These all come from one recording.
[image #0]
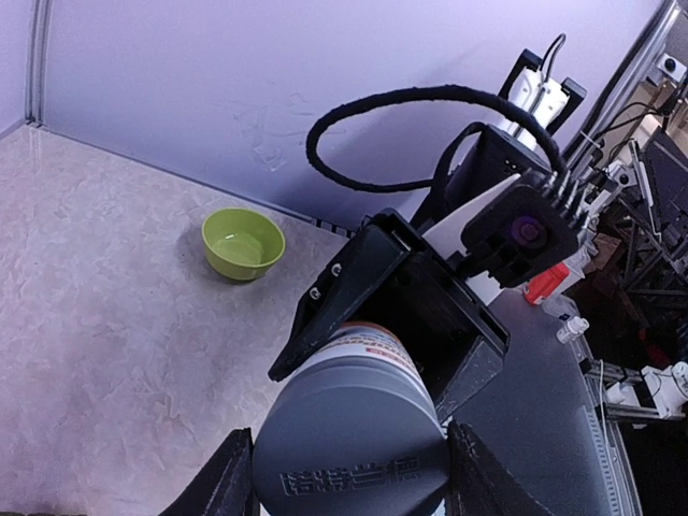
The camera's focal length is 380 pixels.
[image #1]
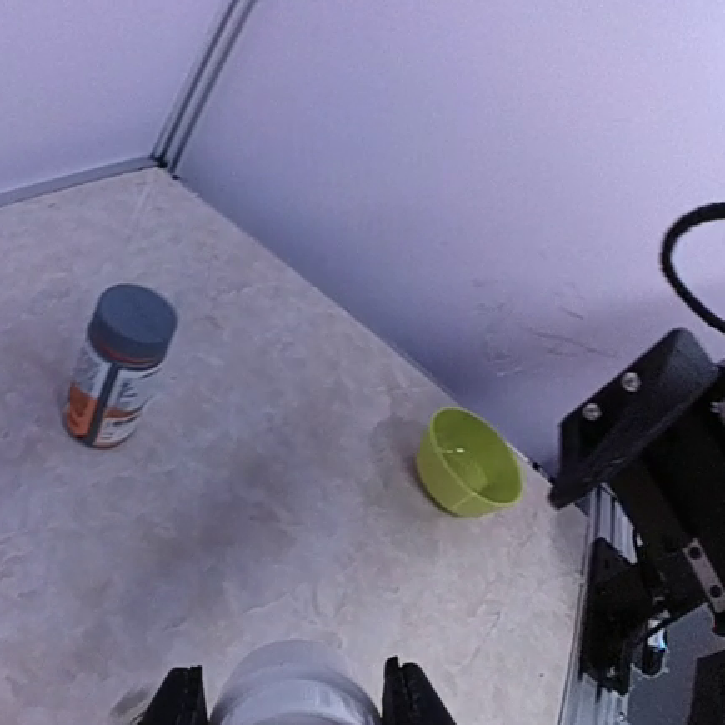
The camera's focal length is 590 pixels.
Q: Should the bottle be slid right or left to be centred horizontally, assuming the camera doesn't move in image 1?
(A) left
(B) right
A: (B) right
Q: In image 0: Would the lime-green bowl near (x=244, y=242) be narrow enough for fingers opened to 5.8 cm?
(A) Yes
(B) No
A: (B) No
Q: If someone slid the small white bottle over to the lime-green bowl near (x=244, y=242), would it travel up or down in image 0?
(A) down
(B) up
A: (B) up
